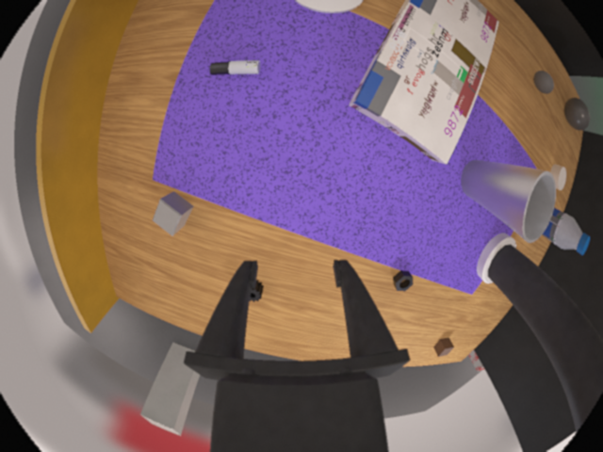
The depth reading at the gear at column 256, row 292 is 25.7 centimetres.
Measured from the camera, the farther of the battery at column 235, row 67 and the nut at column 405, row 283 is the nut.
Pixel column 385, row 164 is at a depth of 21.1 centimetres.
